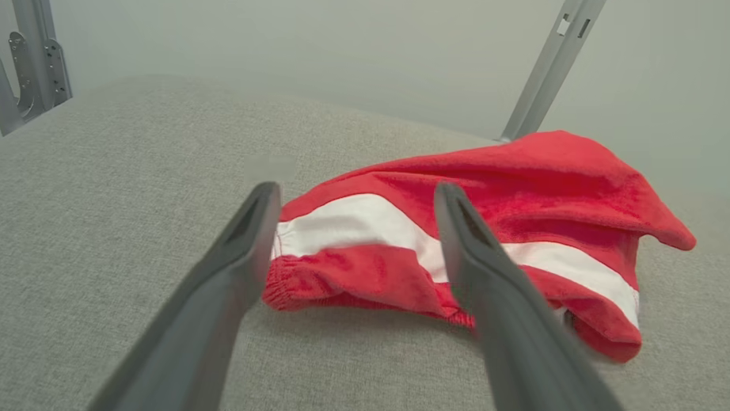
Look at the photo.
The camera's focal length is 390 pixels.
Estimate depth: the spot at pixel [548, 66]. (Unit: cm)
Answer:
74.4
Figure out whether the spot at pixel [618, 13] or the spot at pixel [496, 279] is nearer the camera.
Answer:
spot at pixel [496, 279]
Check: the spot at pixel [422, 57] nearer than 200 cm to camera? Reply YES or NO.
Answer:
YES.
